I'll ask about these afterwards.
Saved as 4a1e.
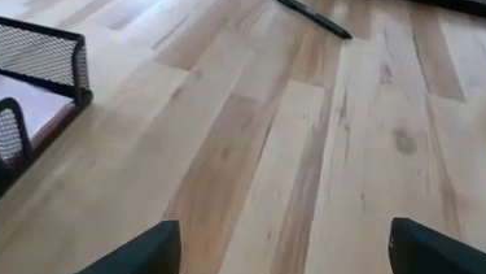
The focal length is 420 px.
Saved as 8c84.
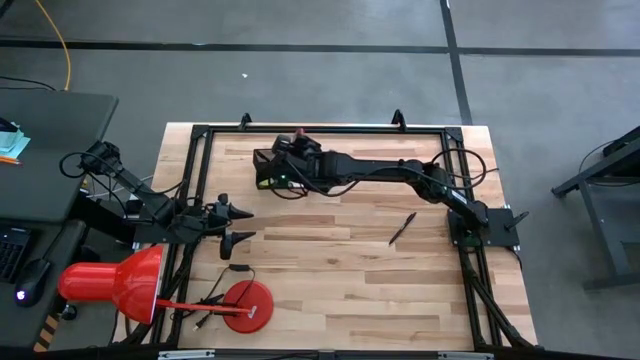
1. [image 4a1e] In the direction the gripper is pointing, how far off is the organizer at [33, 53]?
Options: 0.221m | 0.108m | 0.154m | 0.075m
0.221m
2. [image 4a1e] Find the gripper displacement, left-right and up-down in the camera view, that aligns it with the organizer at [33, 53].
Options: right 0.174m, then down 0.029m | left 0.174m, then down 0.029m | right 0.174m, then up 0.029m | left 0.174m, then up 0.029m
left 0.174m, then up 0.029m
